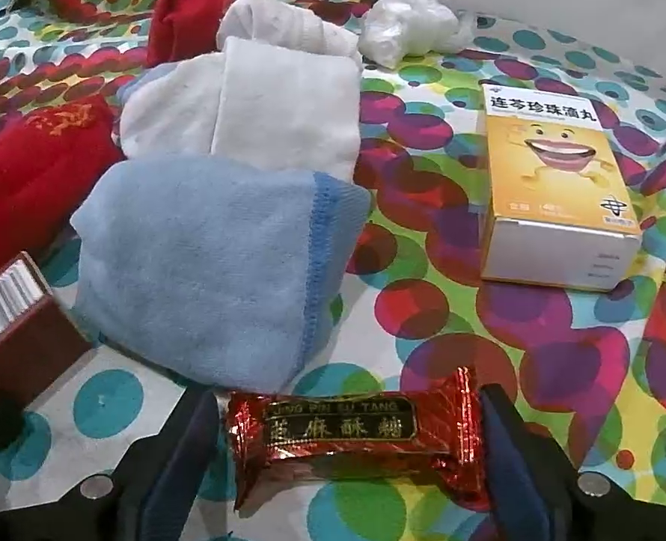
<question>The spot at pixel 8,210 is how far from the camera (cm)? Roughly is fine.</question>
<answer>Its depth is about 13 cm.</answer>
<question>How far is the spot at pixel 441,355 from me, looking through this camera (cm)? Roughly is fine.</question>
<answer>It's 13 cm away.</answer>
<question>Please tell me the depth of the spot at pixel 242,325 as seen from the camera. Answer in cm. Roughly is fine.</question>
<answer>The depth is 12 cm.</answer>
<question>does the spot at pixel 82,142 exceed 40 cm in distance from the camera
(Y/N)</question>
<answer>N</answer>
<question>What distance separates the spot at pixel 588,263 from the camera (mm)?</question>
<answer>Looks like 133 mm.</answer>
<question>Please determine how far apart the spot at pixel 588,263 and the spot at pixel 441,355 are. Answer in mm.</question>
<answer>That's roughly 57 mm.</answer>
